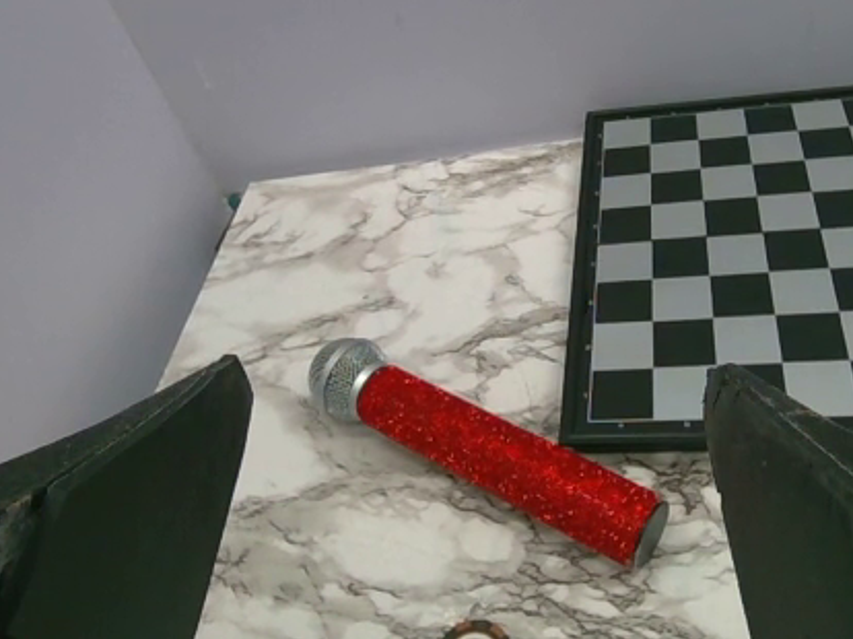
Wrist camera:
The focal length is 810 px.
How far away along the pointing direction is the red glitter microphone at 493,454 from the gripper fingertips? 12.3 centimeters
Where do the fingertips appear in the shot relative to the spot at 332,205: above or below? below
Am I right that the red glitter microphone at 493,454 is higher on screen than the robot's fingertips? no
